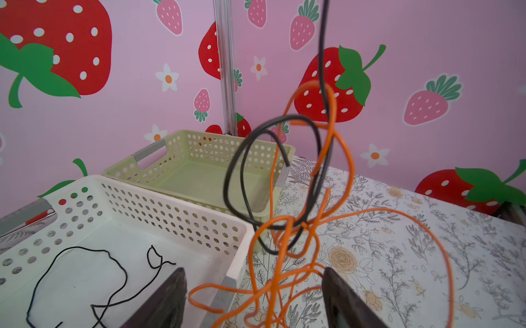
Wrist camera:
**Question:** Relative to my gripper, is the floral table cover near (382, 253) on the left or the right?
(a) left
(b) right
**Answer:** (b) right

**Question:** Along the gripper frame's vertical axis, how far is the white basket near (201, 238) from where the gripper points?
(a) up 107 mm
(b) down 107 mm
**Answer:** (b) down 107 mm

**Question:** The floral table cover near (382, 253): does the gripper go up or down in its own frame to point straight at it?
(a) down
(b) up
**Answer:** (a) down

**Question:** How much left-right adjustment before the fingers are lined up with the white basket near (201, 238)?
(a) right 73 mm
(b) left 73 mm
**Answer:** (b) left 73 mm

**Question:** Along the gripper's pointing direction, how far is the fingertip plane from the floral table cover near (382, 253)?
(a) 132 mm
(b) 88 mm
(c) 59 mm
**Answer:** (a) 132 mm

